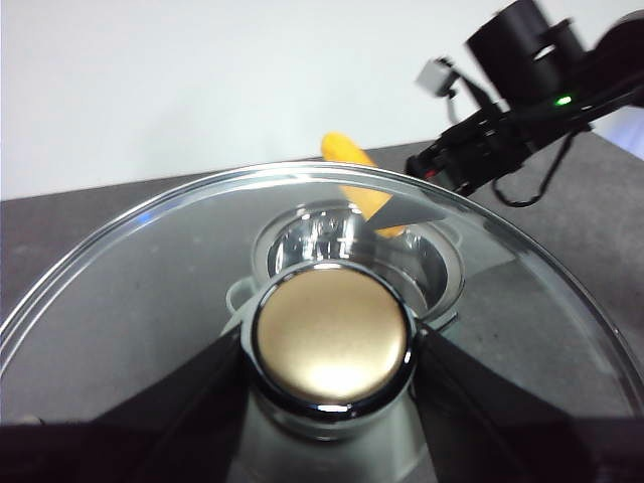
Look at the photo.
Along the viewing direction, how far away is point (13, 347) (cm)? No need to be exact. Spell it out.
sixteen centimetres
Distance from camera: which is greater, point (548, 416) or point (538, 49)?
point (538, 49)
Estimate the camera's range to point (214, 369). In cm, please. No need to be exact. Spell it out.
ten centimetres
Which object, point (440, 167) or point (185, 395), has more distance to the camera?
point (440, 167)
